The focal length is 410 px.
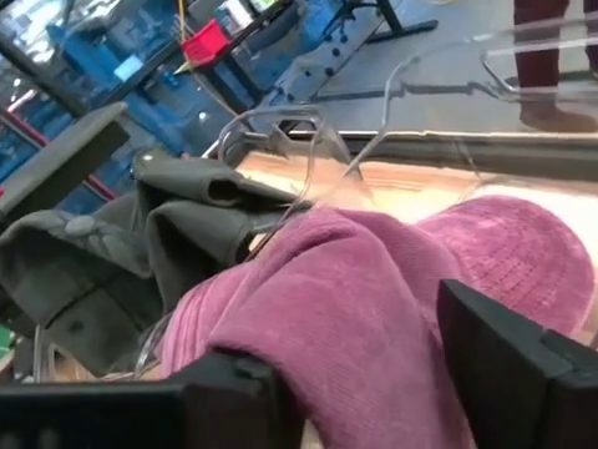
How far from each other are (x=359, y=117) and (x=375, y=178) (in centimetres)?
220.4

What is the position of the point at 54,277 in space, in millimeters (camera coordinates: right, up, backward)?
(-166, -36, -296)

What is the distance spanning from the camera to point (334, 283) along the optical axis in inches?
3.52

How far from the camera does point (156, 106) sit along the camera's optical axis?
3416 millimetres

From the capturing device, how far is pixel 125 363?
268 millimetres

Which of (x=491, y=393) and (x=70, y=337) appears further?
(x=70, y=337)

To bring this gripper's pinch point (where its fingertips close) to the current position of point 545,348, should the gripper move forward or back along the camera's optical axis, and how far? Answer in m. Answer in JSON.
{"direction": "back", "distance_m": 0.044}

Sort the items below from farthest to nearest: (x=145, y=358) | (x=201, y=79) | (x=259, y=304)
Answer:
(x=201, y=79), (x=145, y=358), (x=259, y=304)

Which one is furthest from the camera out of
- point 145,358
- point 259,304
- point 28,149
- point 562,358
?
point 28,149

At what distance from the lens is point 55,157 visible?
0.96 meters

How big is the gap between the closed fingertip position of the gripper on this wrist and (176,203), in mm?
138

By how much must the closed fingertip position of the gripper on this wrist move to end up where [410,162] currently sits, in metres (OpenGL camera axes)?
(0.078, 0.075, -0.252)

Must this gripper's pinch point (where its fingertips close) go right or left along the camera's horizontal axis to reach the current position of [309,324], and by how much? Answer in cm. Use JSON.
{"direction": "left", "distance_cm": 2.1}

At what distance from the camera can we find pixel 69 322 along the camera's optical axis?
28.7 centimetres

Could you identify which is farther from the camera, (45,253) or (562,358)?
(45,253)

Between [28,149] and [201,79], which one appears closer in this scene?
[201,79]

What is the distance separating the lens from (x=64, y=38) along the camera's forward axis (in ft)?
10.22

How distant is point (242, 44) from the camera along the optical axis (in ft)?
7.17

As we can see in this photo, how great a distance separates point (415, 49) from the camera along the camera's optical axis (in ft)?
8.67

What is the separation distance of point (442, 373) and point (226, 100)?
2546 mm

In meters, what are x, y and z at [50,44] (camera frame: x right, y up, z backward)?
(-1.766, 1.290, -3.104)

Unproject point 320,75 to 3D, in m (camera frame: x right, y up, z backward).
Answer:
(0.186, 1.218, -3.318)

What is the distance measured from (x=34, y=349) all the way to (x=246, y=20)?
1982 millimetres

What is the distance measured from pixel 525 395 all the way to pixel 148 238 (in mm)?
187

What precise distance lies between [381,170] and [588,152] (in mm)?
188

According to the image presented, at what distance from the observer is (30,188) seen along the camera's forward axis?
2.755 feet

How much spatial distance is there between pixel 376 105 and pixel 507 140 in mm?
2321
